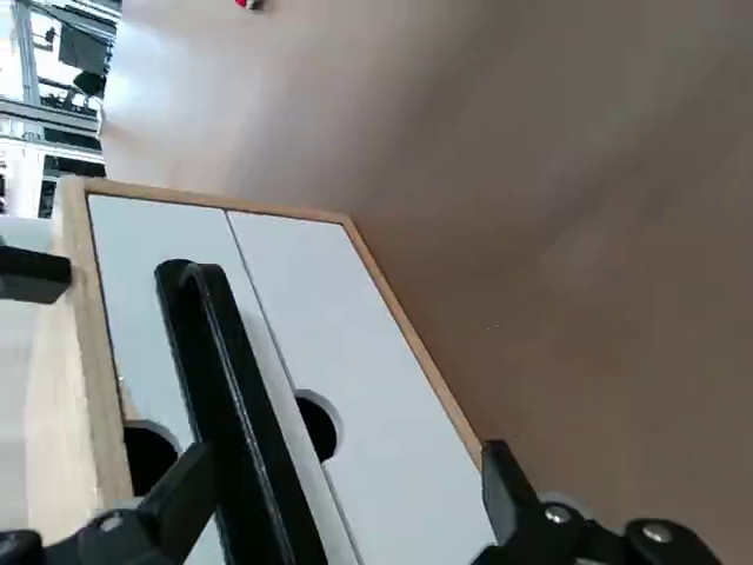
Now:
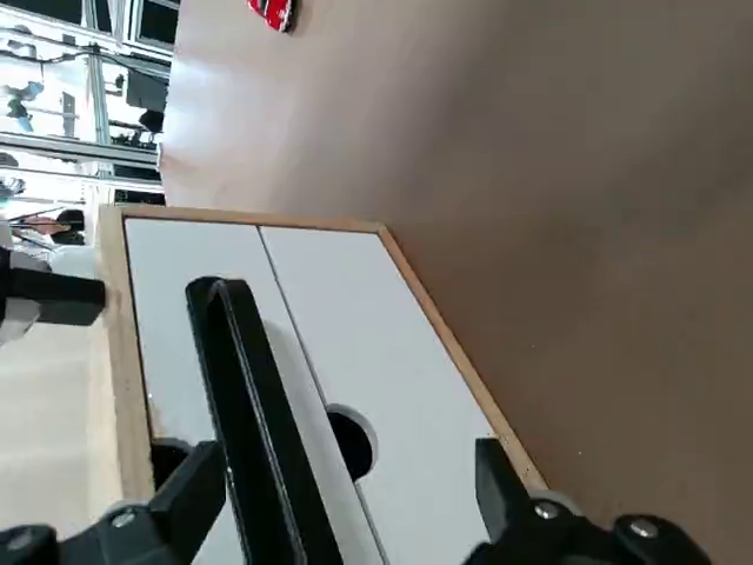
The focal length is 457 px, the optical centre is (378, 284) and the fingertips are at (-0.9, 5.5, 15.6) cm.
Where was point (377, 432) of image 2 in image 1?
[343, 420]
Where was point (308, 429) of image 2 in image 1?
[283, 413]
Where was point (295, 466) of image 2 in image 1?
[273, 449]
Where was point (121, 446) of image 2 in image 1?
[94, 432]
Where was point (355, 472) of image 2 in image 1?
[322, 454]
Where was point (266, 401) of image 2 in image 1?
[244, 387]
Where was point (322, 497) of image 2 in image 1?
[300, 482]
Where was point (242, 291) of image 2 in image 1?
[218, 276]
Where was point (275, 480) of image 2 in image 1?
[254, 461]
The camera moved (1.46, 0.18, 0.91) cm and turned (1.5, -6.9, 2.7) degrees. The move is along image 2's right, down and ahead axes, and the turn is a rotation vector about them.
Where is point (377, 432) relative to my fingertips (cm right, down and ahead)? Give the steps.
In image 1: (343, 420)
Lens distortion: small
Without the rotation = (343, 420) rotated by (-1.5, 6.9, -2.7) degrees = (405, 433)
Disparity in x = 405 - 377 = 28 px
Pixels from centre = 405 - 378 = 27 px
Depth = (focal length * move right - pixels from centre * move ahead) / disparity = (457 * 1.46 - 27 * 0.91) / 28 = (667.22 - 24.57) / 28 = 642.65 / 28 = 23.0 cm
Right of the camera = (x - centre x) * depth / focal length = (377 - 378) * 23.0 / 457 = -0.1 cm
Down from the camera = (y - centre y) * depth / focal length = (432 - 284) * 23.0 / 457 = 7.4 cm
Offset = (right, down, depth) - fingertips = (-0.1, 7.4, 23.0) - (-0.9, 5.5, 15.6) = (0.8, 1.9, 7.4) cm
Between the fingers? no
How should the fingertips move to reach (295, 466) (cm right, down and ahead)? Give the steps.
In image 1: (273, 449)
Lens distortion: small
Without the rotation = (273, 449) rotated by (-1.5, 6.9, -2.7) degrees = (337, 463)
Disparity in x = 337 - 295 = 42 px
Pixels from centre = 337 - 378 = -41 px
Depth = (focal length * move right - pixels from centre * move ahead) / disparity = (457 * 1.46 - (-41) * 0.91) / 42 = (667.22 - (-37.31)) / 42 = 704.53 / 42 = 16.8 cm
Right of the camera = (x - centre x) * depth / focal length = (295 - 378) * 16.8 / 457 = -3.1 cm
Down from the camera = (y - centre y) * depth / focal length = (466 - 284) * 16.8 / 457 = 6.7 cm
Offset = (right, down, depth) - fingertips = (-3.1, 6.7, 16.8) - (-0.9, 5.5, 15.6) = (-2.2, 1.2, 1.2) cm
Between the fingers? maybe
